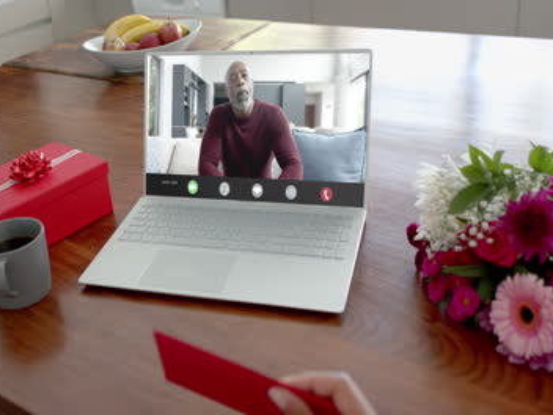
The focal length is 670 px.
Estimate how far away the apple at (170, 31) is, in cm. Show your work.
Edge pixels: (158, 36), (182, 28)
True size ~ 6.9 cm
Size in pixels = sqrt((182 - 158)**2 + (36 - 28)**2) = 25 px
Distance from the camera = focal length * true size / size in pixels = 670 * 6.9 / 25 = 184.9 cm
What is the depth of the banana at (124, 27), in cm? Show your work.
Edge pixels: (104, 38), (146, 15)
True size ~ 13.6 cm
Size in pixels = sqrt((146 - 104)**2 + (38 - 15)**2) = 48 px
Distance from the camera = focal length * true size / size in pixels = 670 * 13.6 / 48 = 189.8 cm
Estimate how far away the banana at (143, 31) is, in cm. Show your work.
Edge pixels: (122, 39), (164, 21)
True size ~ 13.1 cm
Size in pixels = sqrt((164 - 122)**2 + (39 - 21)**2) = 46 px
Distance from the camera = focal length * true size / size in pixels = 670 * 13.1 / 46 = 190.8 cm
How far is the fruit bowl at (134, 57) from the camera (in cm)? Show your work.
Edge pixels: (83, 49), (202, 24)
True size ~ 33.3 cm
Size in pixels = sqrt((202 - 83)**2 + (49 - 24)**2) = 122 px
Distance from the camera = focal length * true size / size in pixels = 670 * 33.3 / 122 = 182.9 cm
